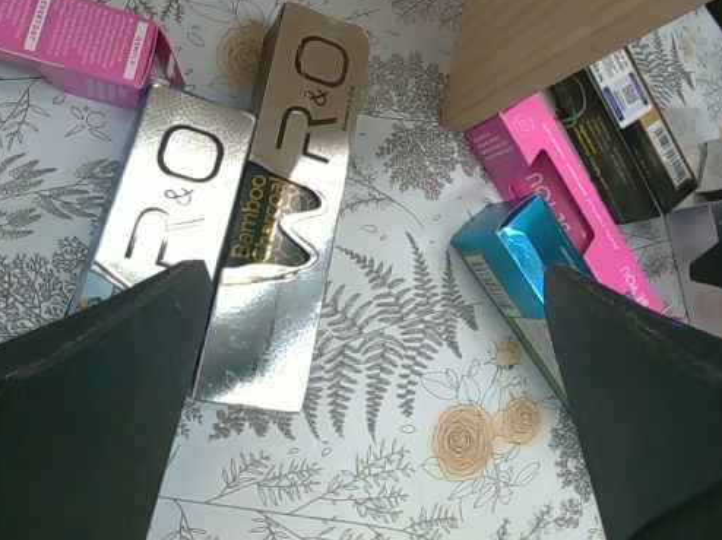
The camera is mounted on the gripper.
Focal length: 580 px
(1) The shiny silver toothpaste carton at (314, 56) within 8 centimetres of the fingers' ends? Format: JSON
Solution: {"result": false}
